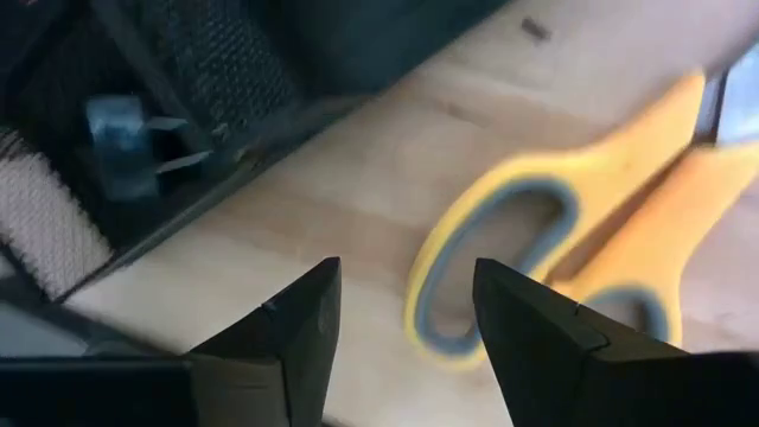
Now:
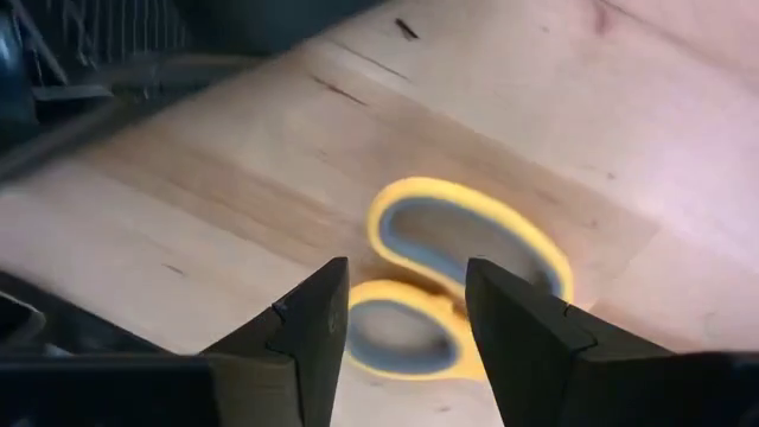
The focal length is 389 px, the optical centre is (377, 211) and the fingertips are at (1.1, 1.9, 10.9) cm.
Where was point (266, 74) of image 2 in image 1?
[377, 110]
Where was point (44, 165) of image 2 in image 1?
[172, 235]
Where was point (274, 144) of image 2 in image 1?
[388, 179]
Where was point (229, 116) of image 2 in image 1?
[339, 160]
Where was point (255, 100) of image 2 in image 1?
[366, 139]
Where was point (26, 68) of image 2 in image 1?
[151, 144]
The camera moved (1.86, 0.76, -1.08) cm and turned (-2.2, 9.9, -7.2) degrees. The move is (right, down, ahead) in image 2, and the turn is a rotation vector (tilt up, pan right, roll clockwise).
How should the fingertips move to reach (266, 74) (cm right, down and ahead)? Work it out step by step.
Same point in image 1: (377, 110)
Lens distortion: small
With the camera's turn undone = (377, 110) rotated by (2.2, -9.9, 7.2) degrees = (323, 89)
Shift in x = 323 - 266 = 57 px
Pixels from centre = 323 - 377 = -54 px
Depth = (focal length * move right - pixels from centre * move ahead) / shift = (389 * 1.86 - (-54) * (-1.08)) / 57 = (723.54 - 58.32) / 57 = 665.22 / 57 = 11.7 cm
Right of the camera = (x - centre x) * depth / focal length = (266 - 377) * 11.7 / 389 = -3.3 cm
Down from the camera = (y - centre y) * depth / focal length = (74 - 211) * 11.7 / 389 = -4.1 cm
From the fingertips = (right, down, depth) - fingertips = (-3.3, -4.1, 11.7) - (1.1, 1.9, 10.9) = (-4.4, -6.0, 0.8) cm
Between the fingers? no
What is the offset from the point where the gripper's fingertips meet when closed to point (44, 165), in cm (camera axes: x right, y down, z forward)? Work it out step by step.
Same point in image 1: (172, 235)
Lens distortion: small, but the parallax is too slight for a reliable depth
Estimated depth ≈ 14.1 cm
Right of the camera = (x - centre x) * depth / focal length = (44 - 377) * 14.1 / 389 = -12.1 cm
Down from the camera = (y - centre y) * depth / focal length = (165 - 211) * 14.1 / 389 = -1.7 cm
From the fingertips = (right, down, depth) - fingertips = (-12.1, -1.7, 14.1) - (1.1, 1.9, 10.9) = (-13.2, -3.6, 3.2) cm
Between the fingers? no
